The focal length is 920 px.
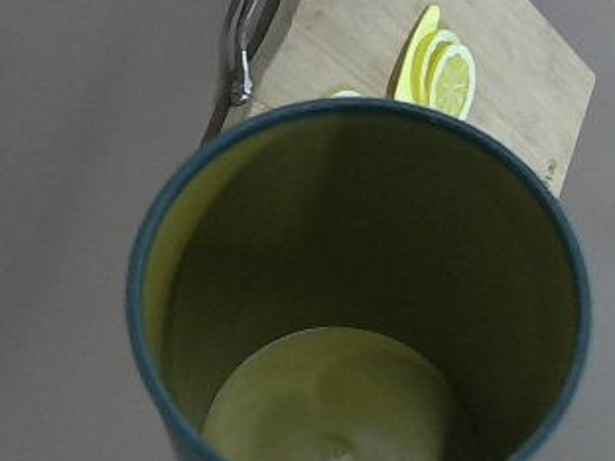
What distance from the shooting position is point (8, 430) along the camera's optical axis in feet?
1.39

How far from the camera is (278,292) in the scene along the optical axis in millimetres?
214

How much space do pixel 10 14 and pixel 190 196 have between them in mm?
258

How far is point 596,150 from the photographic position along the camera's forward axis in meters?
0.78

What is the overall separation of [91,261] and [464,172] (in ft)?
0.96

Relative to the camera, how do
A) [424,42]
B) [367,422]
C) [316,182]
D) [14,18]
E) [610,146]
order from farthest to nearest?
[610,146], [424,42], [14,18], [367,422], [316,182]

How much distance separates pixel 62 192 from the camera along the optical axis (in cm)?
42.0

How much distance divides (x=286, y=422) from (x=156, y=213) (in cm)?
8.2

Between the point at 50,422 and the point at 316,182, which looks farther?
the point at 50,422

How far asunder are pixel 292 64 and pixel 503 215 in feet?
1.06

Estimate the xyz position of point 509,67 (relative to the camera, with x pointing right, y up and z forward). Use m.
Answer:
(0.142, 0.115, 0.637)

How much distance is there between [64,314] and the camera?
432 millimetres

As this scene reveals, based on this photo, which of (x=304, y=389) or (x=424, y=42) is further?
(x=424, y=42)

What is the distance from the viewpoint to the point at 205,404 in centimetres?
21.7

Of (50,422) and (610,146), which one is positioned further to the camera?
(610,146)

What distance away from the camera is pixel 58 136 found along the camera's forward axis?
16.25 inches

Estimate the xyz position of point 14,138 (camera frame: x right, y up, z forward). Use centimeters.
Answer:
(-12.6, 4.0, 39.8)

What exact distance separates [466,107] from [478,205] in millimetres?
429

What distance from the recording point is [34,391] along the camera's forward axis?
428 millimetres

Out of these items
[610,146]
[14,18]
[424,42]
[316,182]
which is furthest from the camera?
[610,146]

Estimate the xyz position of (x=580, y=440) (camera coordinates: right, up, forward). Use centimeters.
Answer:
(24.9, -19.1, 84.5)

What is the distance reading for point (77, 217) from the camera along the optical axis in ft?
1.40

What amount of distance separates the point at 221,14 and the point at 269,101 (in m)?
0.05
